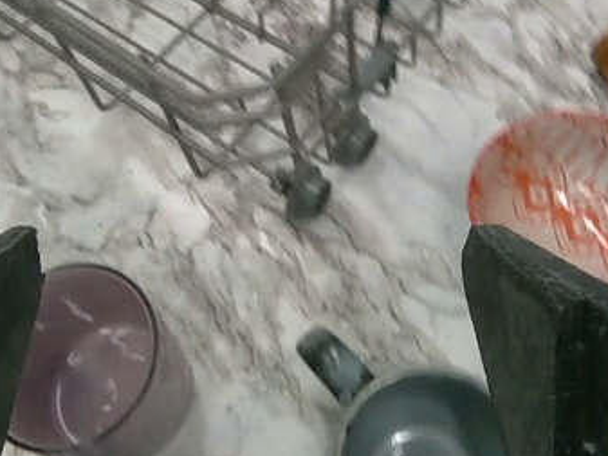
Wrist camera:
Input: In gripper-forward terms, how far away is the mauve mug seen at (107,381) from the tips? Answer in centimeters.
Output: Looks like 7.6 cm.
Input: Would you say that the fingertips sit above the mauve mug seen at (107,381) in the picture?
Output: Yes.
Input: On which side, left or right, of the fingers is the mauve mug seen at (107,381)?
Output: It's left for the mauve mug seen at (107,381).
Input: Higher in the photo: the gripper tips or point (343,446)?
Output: The gripper tips are higher in the photo.
